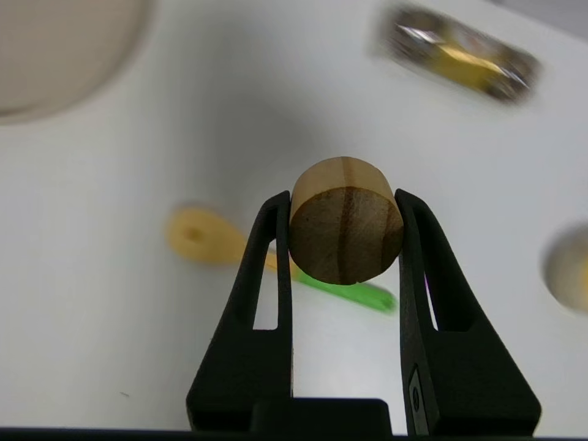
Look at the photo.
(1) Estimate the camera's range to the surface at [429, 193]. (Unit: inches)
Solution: roughly 12 inches
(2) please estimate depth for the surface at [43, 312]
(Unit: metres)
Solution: roughly 0.29 metres
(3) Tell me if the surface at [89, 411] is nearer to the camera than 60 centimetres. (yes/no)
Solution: yes
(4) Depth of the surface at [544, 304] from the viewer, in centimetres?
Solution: roughly 30 centimetres
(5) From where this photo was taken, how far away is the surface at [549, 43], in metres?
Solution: roughly 0.32 metres
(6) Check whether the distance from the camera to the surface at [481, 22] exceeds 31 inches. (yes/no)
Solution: no
